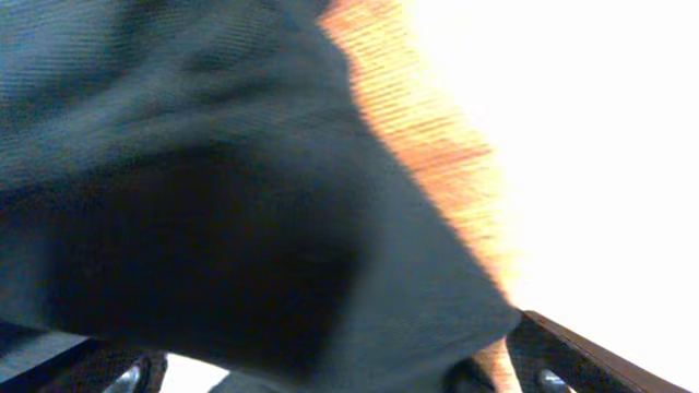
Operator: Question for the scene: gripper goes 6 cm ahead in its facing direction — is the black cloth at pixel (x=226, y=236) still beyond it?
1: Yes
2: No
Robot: 2
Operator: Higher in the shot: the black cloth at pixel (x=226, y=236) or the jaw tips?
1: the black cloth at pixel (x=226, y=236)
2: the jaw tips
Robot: 1
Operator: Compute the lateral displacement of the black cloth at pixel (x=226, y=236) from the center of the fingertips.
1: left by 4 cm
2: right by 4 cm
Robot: 1
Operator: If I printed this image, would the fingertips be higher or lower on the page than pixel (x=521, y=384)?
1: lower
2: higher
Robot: 2
